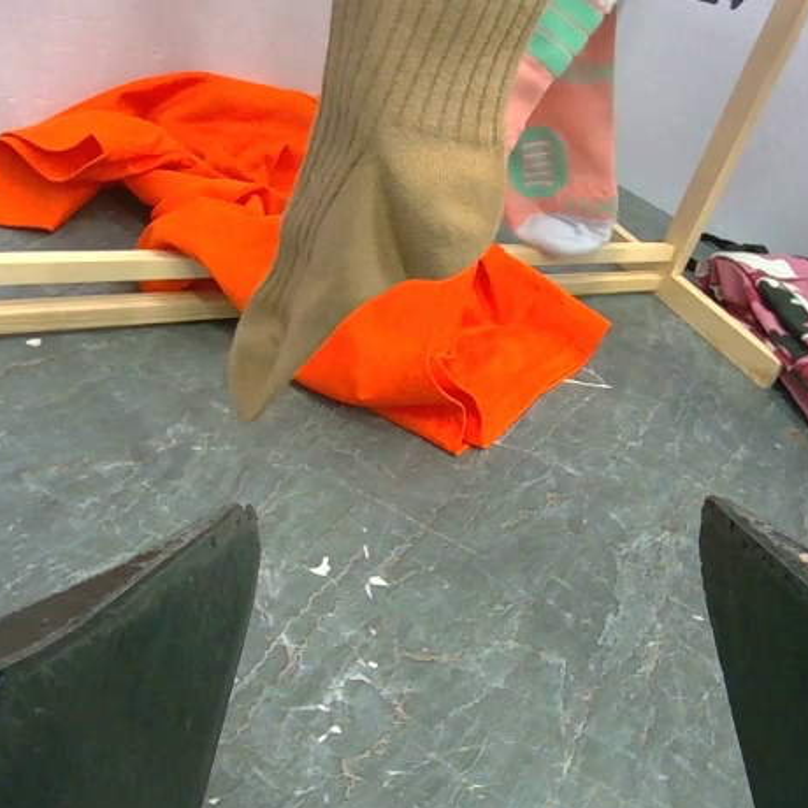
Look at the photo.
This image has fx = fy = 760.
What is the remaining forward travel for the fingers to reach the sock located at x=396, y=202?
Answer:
0.138 m
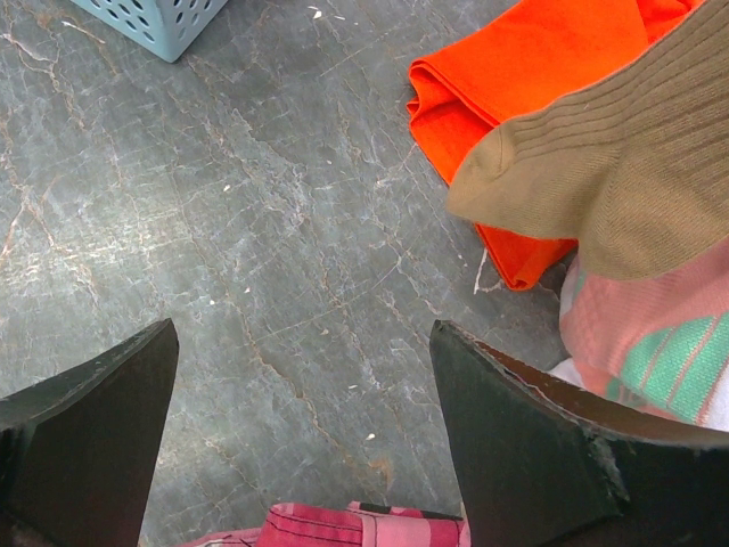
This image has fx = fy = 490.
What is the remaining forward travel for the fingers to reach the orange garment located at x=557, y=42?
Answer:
0.275 m
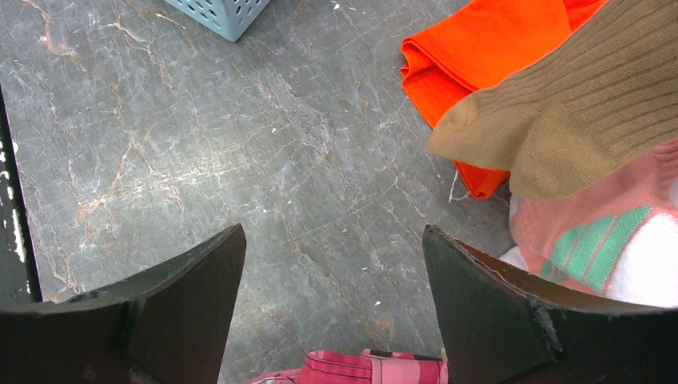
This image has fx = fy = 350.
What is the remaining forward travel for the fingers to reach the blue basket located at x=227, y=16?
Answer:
0.236 m
